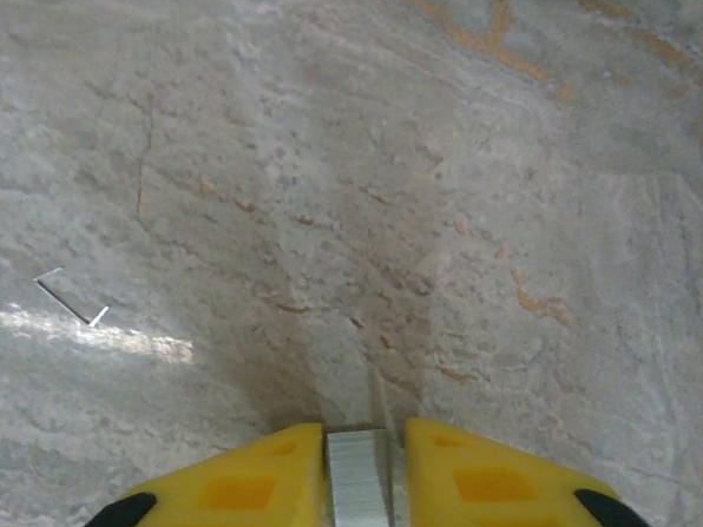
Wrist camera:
**The spot at pixel (386, 335) — depth? [inches]**
3.5 inches.

**How far back from the lens is the spot at pixel (622, 125)? [inches]**
3.3 inches.

**Estimate the real-world distance between the spot at pixel (288, 296) and the spot at pixel (104, 311). [inches]**
1.3 inches.

**the spot at pixel (104, 311) further than 7.1 inches from cam
Answer yes or no.**
No.

**How far does the camera sit from the spot at pixel (77, 254)? [inches]**
3.3 inches.

**Estimate the distance that separates the spot at pixel (251, 24) and the spot at pixel (425, 333). [inches]**
2.5 inches.

**Determine whether the spot at pixel (288, 296) is positioned at a distance of less than 1 inch from the camera. Answer yes or no.**
No.

